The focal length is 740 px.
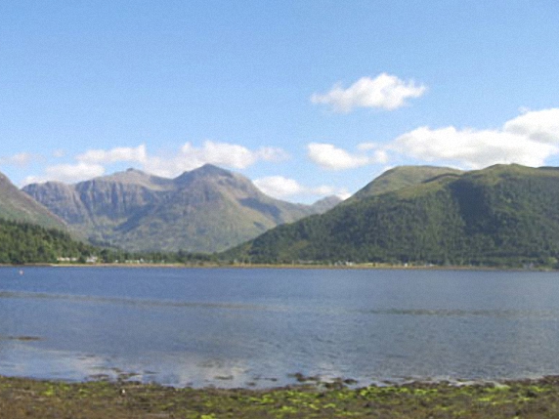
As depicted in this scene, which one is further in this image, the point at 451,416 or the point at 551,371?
the point at 551,371

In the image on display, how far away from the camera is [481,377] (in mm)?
41676

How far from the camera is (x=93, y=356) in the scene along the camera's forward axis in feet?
152

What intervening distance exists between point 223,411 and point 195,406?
1.38 m

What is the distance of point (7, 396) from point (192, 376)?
10763mm

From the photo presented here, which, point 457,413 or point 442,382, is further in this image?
point 442,382

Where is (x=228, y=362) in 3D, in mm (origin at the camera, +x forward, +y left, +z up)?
(44952, 3230, -9406)

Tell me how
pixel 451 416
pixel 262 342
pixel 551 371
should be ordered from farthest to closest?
pixel 262 342, pixel 551 371, pixel 451 416

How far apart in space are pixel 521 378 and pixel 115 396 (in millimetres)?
22610

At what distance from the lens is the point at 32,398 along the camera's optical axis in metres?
31.5

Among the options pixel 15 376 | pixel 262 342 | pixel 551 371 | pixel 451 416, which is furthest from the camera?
pixel 262 342

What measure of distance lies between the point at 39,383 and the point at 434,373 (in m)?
22.0

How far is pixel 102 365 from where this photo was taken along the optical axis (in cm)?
4241

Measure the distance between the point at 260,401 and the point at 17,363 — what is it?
56.7 feet

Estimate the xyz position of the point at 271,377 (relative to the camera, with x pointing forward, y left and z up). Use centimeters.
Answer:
(4021, 54, -918)

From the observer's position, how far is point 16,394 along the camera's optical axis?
105ft

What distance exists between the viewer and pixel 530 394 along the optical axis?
35.8 m

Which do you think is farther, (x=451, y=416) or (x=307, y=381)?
(x=307, y=381)

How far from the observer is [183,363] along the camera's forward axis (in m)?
44.1

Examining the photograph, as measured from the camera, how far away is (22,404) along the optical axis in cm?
2991

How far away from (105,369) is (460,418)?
20362 mm

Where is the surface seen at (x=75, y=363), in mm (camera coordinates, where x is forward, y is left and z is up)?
(42765, 12102, -9130)

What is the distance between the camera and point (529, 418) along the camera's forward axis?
30.4m
